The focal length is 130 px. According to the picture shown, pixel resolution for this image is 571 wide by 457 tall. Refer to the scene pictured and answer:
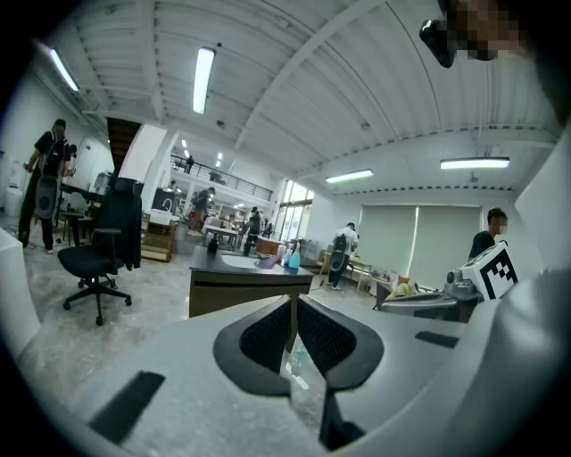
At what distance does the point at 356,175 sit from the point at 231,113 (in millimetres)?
2677

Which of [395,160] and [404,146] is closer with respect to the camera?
[404,146]

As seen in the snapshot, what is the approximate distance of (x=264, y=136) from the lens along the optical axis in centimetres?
243.8

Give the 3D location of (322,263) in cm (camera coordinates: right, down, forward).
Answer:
(108.9, 118.1, 433.9)

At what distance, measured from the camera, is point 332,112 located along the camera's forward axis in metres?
1.57

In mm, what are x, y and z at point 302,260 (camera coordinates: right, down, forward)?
(441, 1071, 4437)

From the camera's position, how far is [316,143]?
2.38 meters

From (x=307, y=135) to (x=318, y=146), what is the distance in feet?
1.26

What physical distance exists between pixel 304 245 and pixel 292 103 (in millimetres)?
4140

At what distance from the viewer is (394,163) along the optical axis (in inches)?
85.72

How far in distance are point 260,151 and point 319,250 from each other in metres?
3.55

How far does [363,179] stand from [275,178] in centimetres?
324.1

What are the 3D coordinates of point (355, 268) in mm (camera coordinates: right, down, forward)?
(1832, 1115, 3469)

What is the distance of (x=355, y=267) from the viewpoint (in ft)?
11.37

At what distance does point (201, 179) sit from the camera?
4.22m

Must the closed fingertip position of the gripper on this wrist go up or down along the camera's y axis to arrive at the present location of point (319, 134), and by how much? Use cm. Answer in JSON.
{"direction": "up", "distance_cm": 173.2}

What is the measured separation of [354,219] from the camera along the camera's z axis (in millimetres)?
4096

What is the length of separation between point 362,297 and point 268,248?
247.4 cm

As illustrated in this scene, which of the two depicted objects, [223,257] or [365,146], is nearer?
[223,257]

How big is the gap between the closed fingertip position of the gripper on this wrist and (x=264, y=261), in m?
1.01

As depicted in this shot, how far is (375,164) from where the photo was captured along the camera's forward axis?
245.0cm

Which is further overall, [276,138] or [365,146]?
[276,138]

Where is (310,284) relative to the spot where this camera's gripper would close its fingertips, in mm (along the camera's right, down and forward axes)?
(140, 357, 830)

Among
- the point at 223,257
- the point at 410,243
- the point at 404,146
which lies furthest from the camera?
the point at 410,243

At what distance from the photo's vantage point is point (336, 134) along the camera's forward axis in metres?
1.98

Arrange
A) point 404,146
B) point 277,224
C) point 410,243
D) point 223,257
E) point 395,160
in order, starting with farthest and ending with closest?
point 277,224 > point 410,243 > point 395,160 > point 404,146 > point 223,257

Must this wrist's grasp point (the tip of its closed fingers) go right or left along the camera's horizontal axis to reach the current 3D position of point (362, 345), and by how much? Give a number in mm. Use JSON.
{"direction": "right", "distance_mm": 26}
